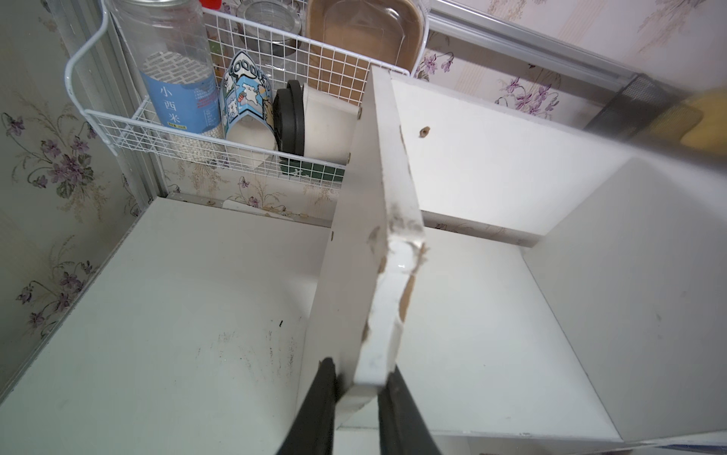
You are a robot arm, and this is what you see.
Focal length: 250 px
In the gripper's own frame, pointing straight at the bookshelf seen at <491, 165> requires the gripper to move up.
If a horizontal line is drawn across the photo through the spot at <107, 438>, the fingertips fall above it.
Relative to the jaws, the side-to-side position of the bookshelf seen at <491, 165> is 9.0 cm to the right.
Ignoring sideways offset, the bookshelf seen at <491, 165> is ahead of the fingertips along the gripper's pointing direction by 11.0 cm.
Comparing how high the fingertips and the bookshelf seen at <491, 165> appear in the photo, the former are lower.
